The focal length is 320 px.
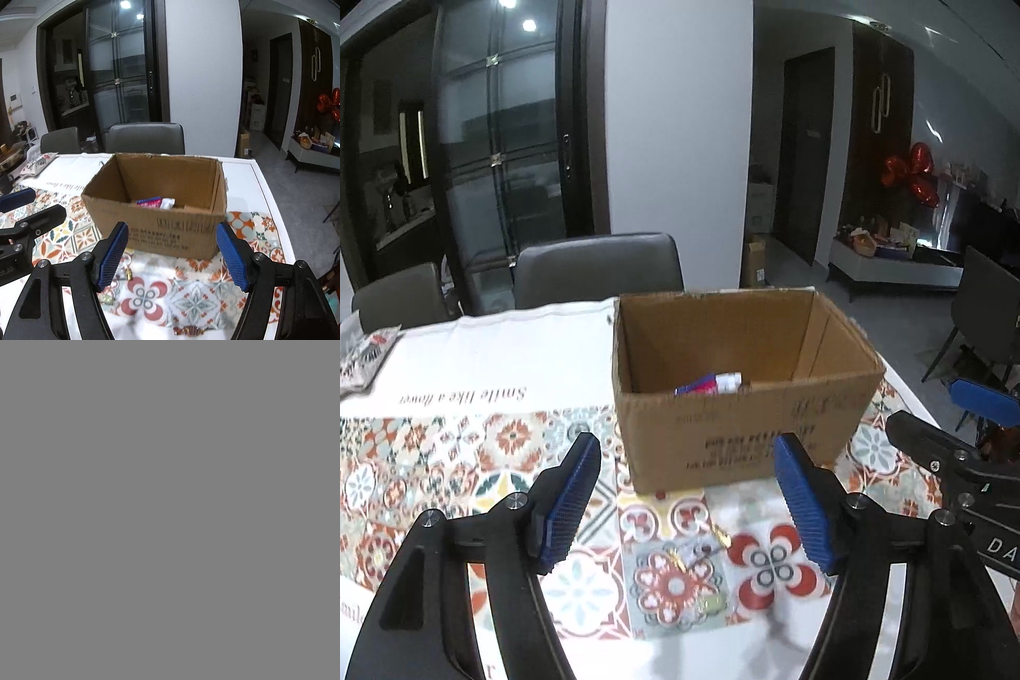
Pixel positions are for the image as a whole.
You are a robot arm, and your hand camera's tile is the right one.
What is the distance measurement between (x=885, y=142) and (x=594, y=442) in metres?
2.769

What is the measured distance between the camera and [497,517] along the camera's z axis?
6.5 cm

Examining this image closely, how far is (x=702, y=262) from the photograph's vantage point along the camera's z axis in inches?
56.86

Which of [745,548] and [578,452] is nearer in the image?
[578,452]

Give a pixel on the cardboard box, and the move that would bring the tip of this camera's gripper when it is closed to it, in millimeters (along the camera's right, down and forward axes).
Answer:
[743,419], offset (46, 19, 110)

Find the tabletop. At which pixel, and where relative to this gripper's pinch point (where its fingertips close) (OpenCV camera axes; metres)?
(428, 470), offset (-0.332, 0.123, 0.169)

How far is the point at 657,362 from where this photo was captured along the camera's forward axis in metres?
0.378

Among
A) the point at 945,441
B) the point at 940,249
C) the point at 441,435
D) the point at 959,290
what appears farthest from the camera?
the point at 940,249

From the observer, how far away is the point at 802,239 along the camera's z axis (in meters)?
2.837

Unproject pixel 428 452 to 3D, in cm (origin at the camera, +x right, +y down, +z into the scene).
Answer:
(-34.7, 14.8, 32.2)

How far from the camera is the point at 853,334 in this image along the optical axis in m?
0.288

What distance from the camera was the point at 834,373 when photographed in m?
0.329

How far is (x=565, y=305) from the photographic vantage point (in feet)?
2.060

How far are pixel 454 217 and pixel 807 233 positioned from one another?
2783 millimetres

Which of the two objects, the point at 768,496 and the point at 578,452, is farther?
the point at 768,496

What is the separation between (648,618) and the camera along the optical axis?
0.197 m

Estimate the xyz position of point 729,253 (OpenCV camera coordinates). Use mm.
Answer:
(227, -402, 1443)

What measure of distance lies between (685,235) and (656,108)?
576 mm

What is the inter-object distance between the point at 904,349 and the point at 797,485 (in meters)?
2.117
